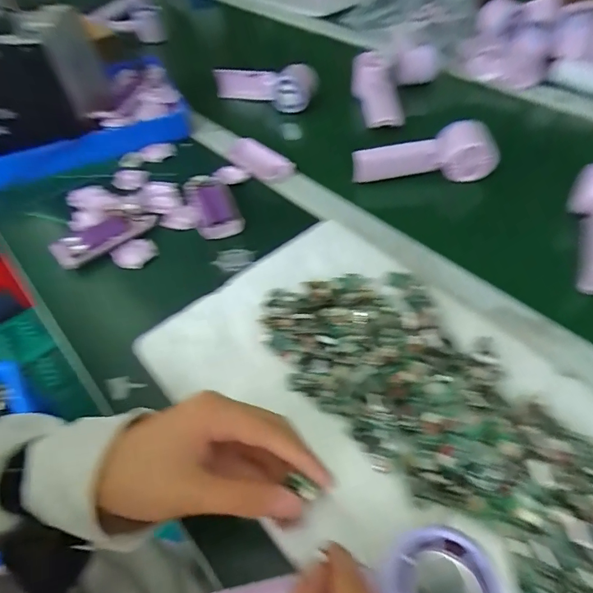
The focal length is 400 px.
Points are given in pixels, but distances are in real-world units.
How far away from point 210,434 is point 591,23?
809mm

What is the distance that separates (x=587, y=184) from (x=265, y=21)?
0.97m

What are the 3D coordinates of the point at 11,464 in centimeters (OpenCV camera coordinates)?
(-18.7, 11.1, 26.2)

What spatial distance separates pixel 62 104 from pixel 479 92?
62.9cm

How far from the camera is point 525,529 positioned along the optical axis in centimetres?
23.2

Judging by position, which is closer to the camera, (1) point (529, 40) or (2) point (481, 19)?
(1) point (529, 40)

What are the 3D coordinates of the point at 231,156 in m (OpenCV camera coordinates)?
(-0.087, -0.189, 0.545)

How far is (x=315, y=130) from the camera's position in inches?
26.61

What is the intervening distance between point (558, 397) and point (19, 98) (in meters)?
0.68

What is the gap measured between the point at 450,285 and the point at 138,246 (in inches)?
13.13

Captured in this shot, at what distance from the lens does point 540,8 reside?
67.9 centimetres

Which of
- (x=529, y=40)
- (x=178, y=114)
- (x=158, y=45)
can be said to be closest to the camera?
(x=178, y=114)

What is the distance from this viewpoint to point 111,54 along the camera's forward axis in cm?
71.8

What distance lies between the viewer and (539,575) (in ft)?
0.73

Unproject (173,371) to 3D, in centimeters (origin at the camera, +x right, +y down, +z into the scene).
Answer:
(-11.3, 6.9, 36.6)

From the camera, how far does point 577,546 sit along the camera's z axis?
219 mm

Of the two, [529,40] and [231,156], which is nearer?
[231,156]

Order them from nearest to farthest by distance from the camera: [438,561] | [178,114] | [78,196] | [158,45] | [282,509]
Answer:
[438,561] < [282,509] < [78,196] < [178,114] < [158,45]

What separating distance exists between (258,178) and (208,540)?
396 mm

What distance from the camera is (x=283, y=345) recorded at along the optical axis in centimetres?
33.0

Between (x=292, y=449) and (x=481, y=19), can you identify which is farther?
(x=481, y=19)

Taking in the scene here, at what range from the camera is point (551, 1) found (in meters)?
0.68

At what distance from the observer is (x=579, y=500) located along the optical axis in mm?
224
